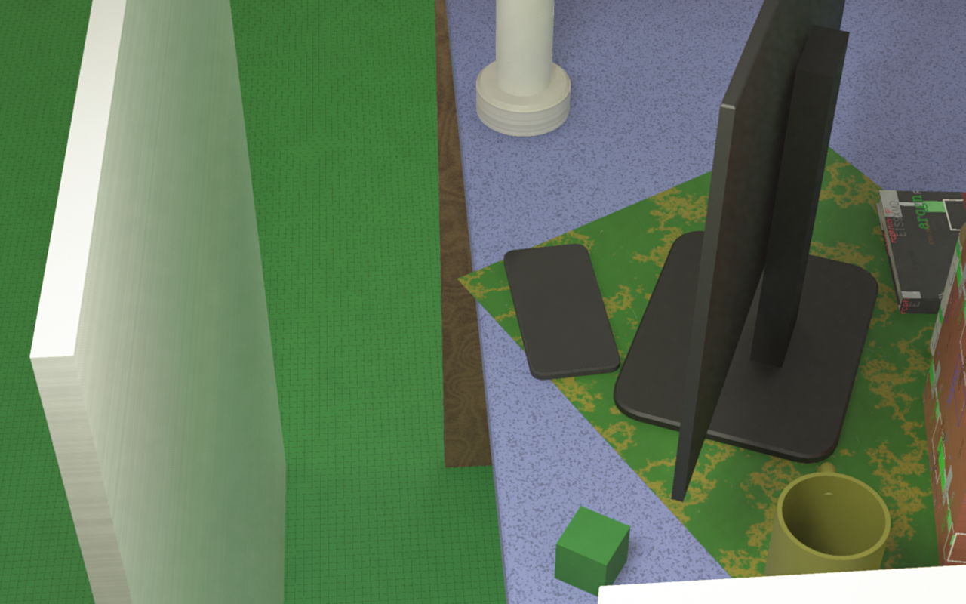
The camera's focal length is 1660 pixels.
Judging by depth only, is the monitor at (x=742, y=237) nearer to the viewer than the phone at (x=561, y=312)? Answer yes or no.
yes
Who's closer to the camera, pixel (x=750, y=63) or the mug at (x=827, y=526)?
pixel (x=750, y=63)
between pixel (x=933, y=280) and the cube at (x=591, y=551) which is further from camera
pixel (x=933, y=280)
